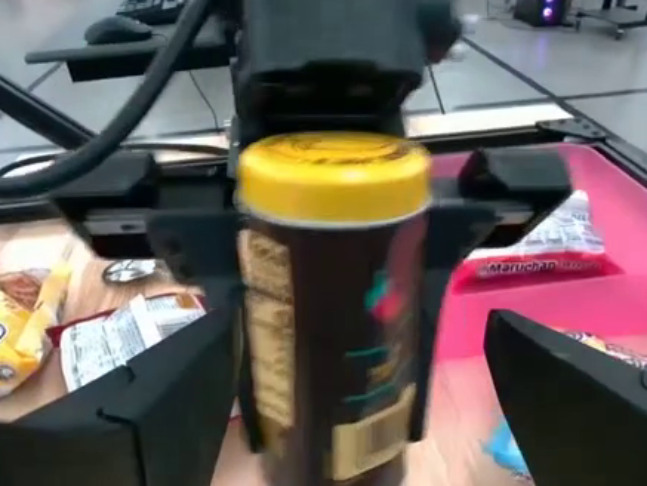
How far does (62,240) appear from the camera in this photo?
1.613 ft

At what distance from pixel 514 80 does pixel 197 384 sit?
3.81 metres

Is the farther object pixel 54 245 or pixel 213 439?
pixel 54 245

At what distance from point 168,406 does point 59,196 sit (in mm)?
109

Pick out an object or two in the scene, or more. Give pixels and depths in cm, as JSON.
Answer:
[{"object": "yellow lid", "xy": [335, 181], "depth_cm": 10.5}]

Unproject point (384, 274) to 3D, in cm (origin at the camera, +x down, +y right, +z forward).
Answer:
(0.8, 1.5, 11.6)

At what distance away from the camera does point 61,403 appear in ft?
0.21

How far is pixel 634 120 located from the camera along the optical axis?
2825 mm

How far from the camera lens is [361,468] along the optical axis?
0.14m

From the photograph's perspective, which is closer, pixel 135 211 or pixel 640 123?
pixel 135 211

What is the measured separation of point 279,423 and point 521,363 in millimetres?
75

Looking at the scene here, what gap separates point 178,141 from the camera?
2.219 ft

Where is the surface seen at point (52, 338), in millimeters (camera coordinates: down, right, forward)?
(69, -196, 347)

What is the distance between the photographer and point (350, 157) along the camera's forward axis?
0.372 ft

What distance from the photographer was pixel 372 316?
0.12m

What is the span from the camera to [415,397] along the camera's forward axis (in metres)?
0.15

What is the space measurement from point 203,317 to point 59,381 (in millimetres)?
305

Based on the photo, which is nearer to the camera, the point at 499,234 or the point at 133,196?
the point at 133,196
